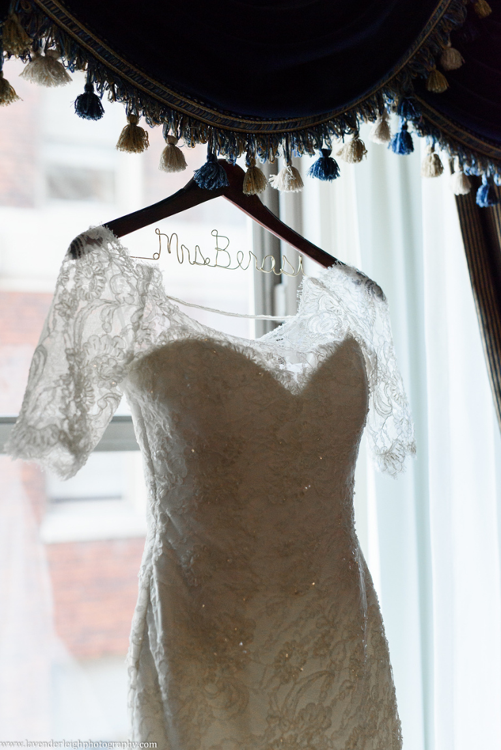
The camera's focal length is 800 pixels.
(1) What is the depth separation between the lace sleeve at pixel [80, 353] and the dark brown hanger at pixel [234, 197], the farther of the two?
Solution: 6 inches.
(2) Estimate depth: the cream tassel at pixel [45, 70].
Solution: 39 inches.
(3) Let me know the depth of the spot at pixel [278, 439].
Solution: 41 inches.
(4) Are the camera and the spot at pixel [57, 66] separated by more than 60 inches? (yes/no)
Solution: No.
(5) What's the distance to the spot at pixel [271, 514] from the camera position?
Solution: 40 inches.
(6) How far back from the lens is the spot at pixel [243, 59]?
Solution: 43 inches.
